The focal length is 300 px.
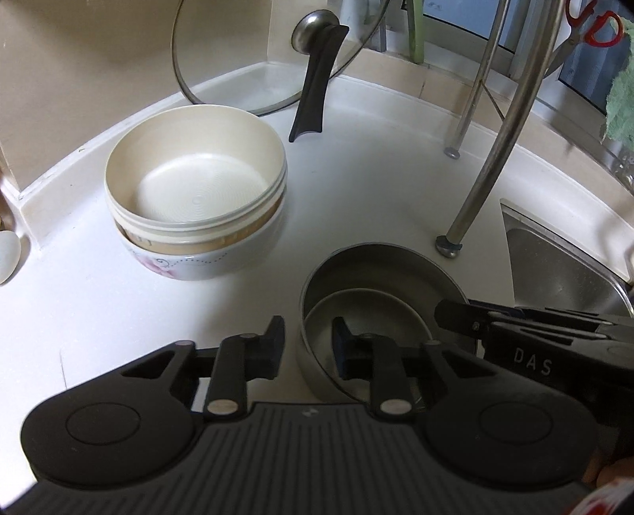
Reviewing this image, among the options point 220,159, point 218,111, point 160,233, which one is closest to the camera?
point 160,233

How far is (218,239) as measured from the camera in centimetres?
14.9

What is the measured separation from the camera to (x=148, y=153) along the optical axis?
190 mm

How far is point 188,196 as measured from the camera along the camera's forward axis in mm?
215

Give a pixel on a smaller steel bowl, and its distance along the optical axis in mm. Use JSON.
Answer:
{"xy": [365, 313], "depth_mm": 214}

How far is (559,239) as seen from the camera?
35.8cm

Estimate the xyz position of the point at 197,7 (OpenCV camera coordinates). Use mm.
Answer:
(-143, -307, 259)

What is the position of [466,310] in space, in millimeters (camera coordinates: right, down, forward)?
(90, 35, 152)

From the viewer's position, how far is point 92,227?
230mm

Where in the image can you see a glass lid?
(274,75)

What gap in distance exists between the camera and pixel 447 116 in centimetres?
42.3

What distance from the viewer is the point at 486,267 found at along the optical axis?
0.27 m

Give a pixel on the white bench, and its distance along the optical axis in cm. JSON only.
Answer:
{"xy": [377, 166], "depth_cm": 36.0}

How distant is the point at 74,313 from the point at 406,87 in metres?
0.54

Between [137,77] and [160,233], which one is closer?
[160,233]

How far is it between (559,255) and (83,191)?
66.9 centimetres

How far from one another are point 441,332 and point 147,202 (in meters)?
0.23

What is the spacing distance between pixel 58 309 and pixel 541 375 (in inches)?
11.97

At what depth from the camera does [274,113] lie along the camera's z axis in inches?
16.89

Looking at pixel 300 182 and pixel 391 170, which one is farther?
pixel 391 170
